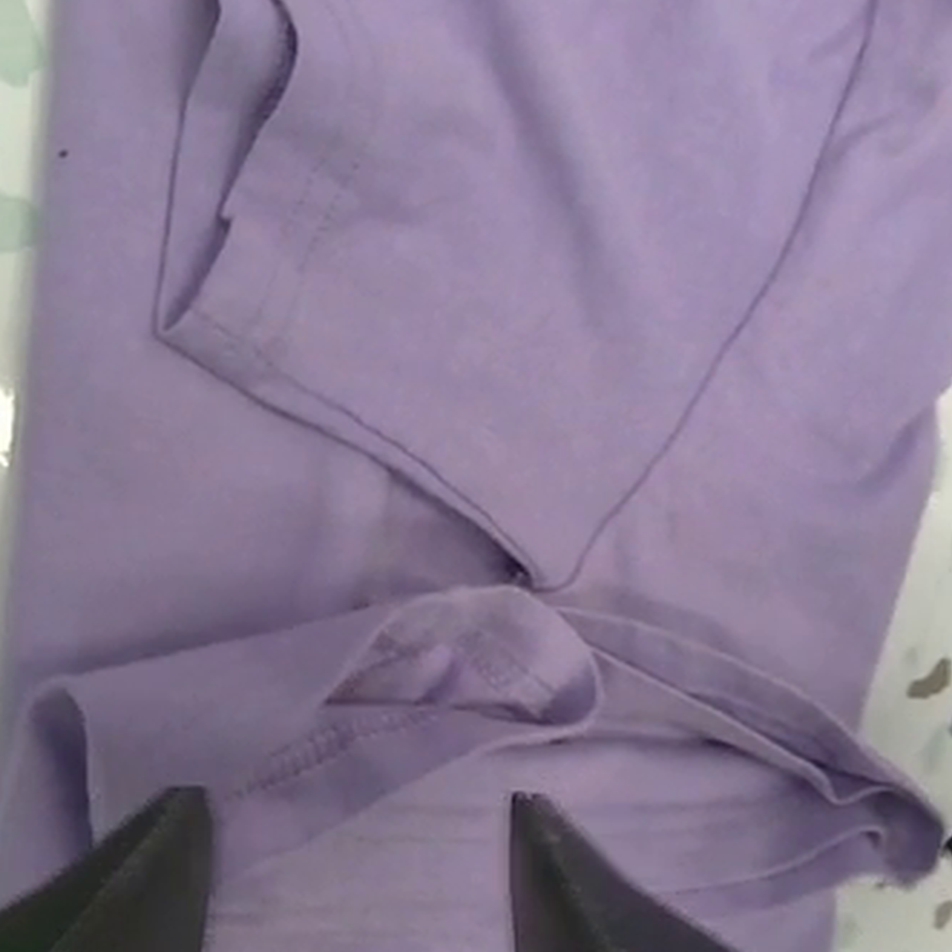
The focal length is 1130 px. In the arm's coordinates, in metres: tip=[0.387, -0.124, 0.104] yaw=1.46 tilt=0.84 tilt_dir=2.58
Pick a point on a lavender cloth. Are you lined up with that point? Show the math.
Lavender cloth: at (510, 286)
Spot straight below the gripper: (222, 732)
Offset right in the image ~ 0.078 m
Offset up in the image ~ 0.091 m
Image right, in the arm's axes = (cos(yaw), sin(yaw)) = (cos(1.46), sin(1.46)) = (0.111, 0.994)
Image up, in the arm's axes = (-sin(yaw), cos(yaw)) = (-0.994, 0.111)
Move = offset right * image right + offset up * image up = 0.078 * (0.111, 0.994) + 0.091 * (-0.994, 0.111) = (-0.082, 0.088) m
New position = tip + move = (0.387, -0.124) + (-0.082, 0.088) = (0.305, -0.036) m
Distance to move = sqrt((-0.082)**2 + 0.088**2) = 0.120 m
Lined up (within 0.02 m)? 0.120 >= 0.02, so no
